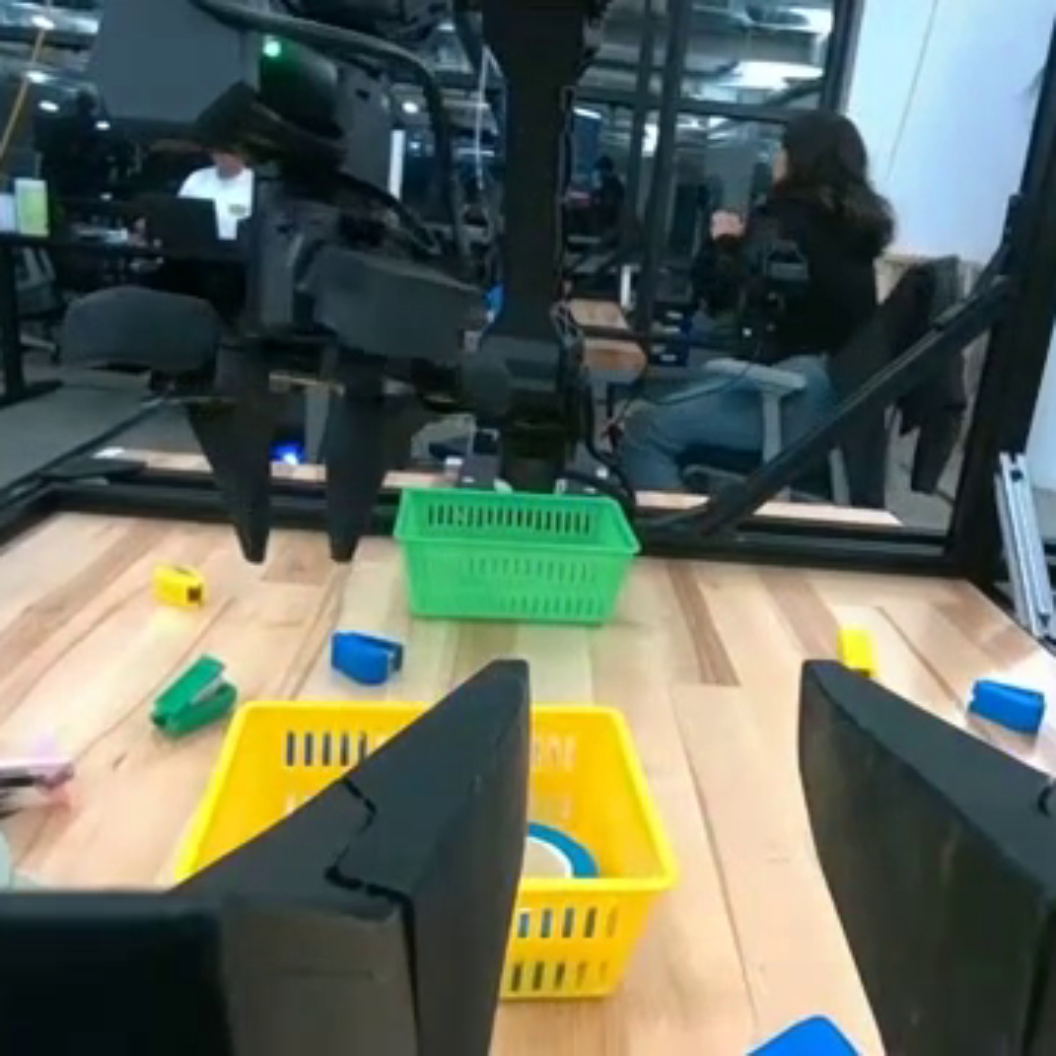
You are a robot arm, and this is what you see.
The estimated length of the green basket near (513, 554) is 5.7 in.
